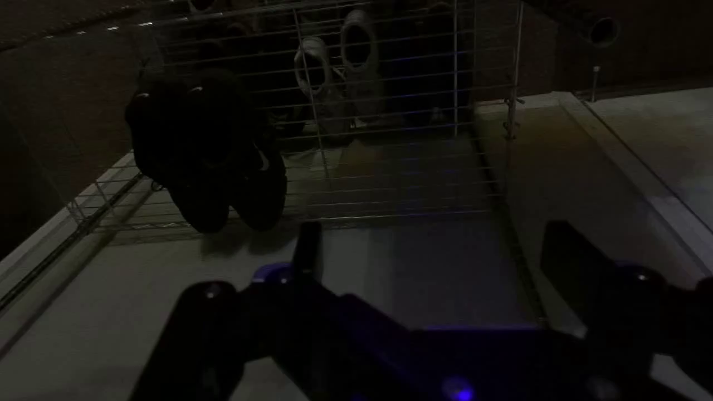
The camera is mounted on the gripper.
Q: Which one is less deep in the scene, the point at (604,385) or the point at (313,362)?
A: the point at (604,385)
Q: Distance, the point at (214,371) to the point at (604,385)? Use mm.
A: 74 millimetres
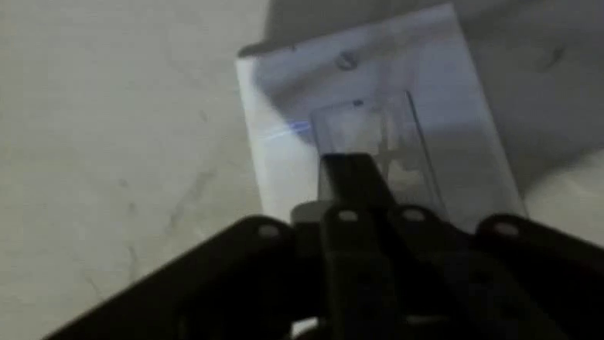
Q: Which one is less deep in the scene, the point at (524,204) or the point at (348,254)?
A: the point at (348,254)
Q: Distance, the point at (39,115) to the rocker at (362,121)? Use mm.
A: 126 millimetres
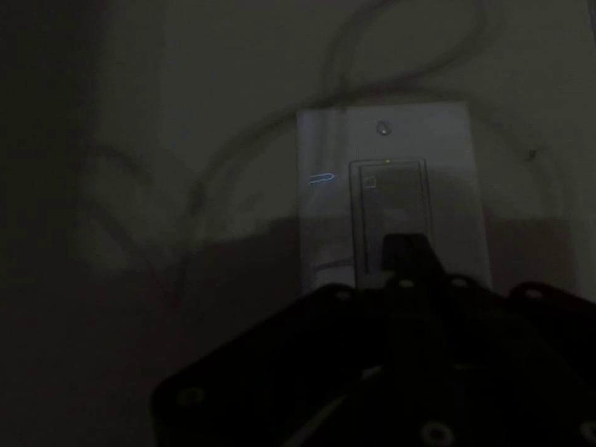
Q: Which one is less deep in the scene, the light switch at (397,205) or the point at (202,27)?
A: the light switch at (397,205)
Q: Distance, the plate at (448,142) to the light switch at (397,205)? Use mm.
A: 40 millimetres
